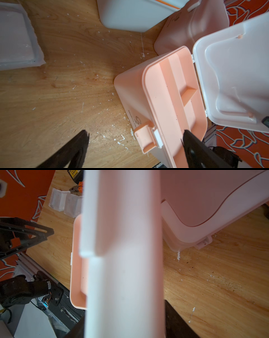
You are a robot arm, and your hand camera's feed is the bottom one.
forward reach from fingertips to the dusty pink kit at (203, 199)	95 millimetres.
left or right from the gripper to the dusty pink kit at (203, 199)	Right.
